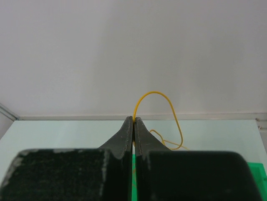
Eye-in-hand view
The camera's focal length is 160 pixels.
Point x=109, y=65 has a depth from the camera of 49 centimeters.
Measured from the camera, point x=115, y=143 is 8 centimeters away.
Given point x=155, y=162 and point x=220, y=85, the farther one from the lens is point x=220, y=85.
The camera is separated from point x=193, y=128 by 55 centimeters.
